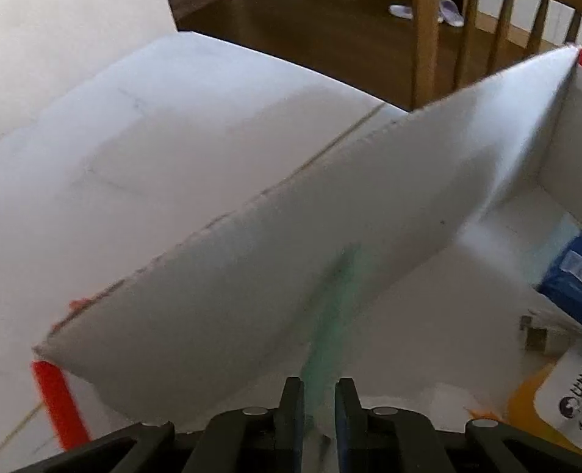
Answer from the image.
**Question:** Compared with point column 247, row 151, is point column 325, row 265 farther from the camera?
**Answer:** no

**Question:** Please tell me the depth of the box at column 323, row 215 as seen from the camera. I need it in metres. Leave out the unit.
**Answer:** 0.170

**Question:** Tell me the distance from the viewpoint to point column 219, row 444. I need it in metres. Leave out the unit.
**Answer:** 0.081

